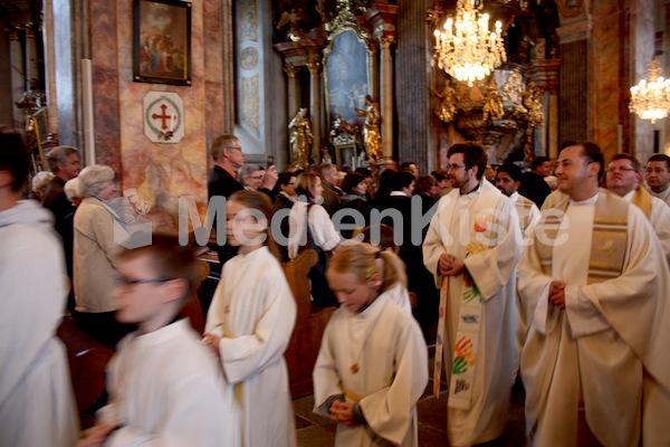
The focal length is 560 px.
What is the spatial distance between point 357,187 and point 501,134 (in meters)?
8.45

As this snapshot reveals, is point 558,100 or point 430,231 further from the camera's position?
point 558,100

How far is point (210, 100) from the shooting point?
712 centimetres

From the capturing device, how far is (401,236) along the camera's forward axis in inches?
246

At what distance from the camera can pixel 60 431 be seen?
2.17 meters

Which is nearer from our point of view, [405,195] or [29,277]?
[29,277]

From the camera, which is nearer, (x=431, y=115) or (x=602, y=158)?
(x=602, y=158)

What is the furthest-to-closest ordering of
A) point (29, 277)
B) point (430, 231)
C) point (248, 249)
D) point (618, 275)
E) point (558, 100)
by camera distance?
point (558, 100) > point (430, 231) > point (618, 275) > point (248, 249) > point (29, 277)

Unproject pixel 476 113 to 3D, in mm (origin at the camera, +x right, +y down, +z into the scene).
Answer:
(3344, -2604, 13195)

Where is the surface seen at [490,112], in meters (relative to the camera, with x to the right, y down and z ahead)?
(3.69, -2.64, 13.22)

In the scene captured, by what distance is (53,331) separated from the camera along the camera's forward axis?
2.14m

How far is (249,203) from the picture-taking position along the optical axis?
8.61ft

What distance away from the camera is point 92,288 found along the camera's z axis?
4.06m

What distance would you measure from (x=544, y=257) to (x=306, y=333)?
2224mm

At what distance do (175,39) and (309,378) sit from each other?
4366 mm

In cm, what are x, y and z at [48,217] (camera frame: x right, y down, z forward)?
(-116, -2, 225)

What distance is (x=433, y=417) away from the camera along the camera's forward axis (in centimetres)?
432

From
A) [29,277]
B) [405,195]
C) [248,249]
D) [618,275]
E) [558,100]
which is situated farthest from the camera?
[558,100]

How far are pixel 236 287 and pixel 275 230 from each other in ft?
7.43

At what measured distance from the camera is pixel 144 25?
652cm

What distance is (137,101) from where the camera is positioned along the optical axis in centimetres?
653

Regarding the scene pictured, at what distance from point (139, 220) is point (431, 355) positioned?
350 centimetres

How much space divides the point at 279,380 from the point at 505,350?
75.5 inches
